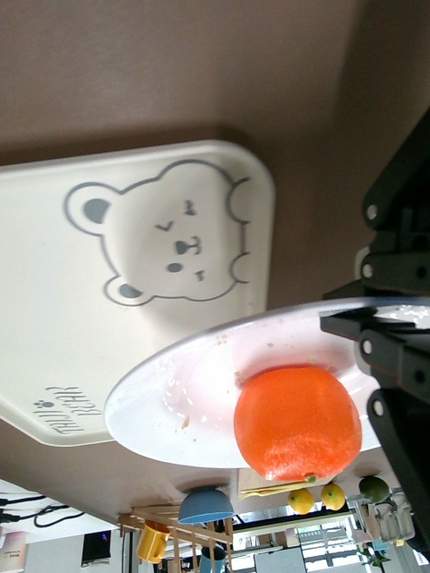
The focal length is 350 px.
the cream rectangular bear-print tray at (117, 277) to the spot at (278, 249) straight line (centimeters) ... 11.0
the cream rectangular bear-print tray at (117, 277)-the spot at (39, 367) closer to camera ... cream rectangular bear-print tray at (117, 277)
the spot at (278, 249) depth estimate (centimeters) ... 23.4
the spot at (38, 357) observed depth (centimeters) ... 29.3
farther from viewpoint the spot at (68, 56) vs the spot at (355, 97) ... spot at (355, 97)
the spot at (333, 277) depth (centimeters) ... 26.4
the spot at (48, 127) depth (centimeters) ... 15.5
